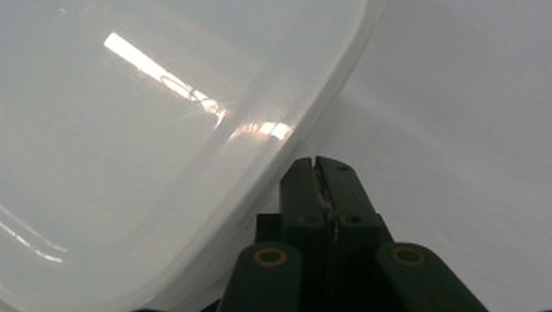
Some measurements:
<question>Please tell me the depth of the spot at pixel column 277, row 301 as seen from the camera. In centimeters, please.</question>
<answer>6.1 centimeters.</answer>
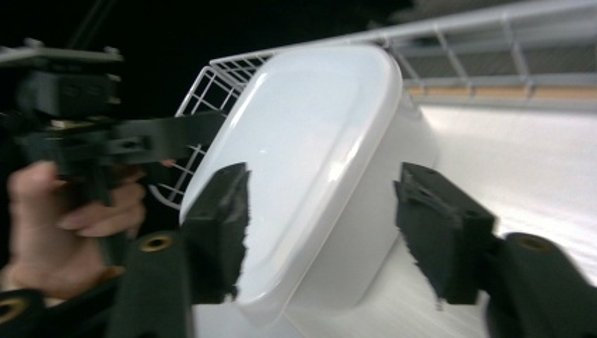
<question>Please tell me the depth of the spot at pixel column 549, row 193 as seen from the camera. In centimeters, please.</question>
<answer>27.2 centimeters.</answer>
